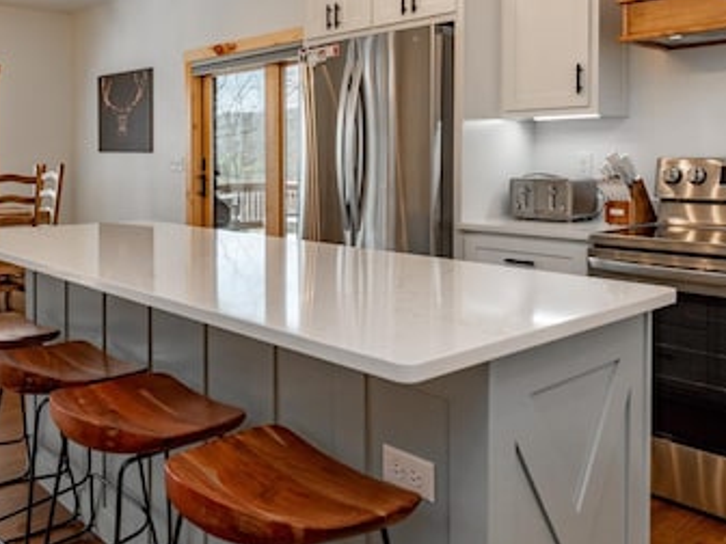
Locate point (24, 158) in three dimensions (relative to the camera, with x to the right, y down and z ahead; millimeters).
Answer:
(-3218, -1070, 6732)

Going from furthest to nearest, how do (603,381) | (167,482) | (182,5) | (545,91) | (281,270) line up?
1. (182,5)
2. (545,91)
3. (281,270)
4. (603,381)
5. (167,482)

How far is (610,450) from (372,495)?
0.60 m

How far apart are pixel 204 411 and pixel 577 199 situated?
2.14 m

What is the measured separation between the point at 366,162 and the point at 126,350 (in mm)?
1666

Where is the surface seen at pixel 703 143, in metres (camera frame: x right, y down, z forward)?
(1.33, -0.52, 3.15)

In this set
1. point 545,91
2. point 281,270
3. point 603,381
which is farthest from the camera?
point 545,91

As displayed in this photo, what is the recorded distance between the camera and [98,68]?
663 cm

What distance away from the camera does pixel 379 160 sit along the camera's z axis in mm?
3517

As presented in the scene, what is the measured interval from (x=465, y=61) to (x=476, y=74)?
3.6 inches

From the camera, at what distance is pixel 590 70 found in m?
3.13

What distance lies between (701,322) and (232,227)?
3.50 meters

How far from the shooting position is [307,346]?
121 cm

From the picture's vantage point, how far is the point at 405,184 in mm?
3427

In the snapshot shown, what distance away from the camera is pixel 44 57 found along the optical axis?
677 centimetres

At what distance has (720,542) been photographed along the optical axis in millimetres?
2602

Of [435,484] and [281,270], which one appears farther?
[281,270]

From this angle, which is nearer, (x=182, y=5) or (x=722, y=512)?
(x=722, y=512)

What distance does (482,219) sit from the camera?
3.41 meters

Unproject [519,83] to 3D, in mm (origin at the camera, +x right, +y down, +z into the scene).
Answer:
(676, -834, 3352)

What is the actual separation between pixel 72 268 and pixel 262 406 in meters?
0.62

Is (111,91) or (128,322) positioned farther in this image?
(111,91)

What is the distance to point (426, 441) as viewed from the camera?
4.71ft
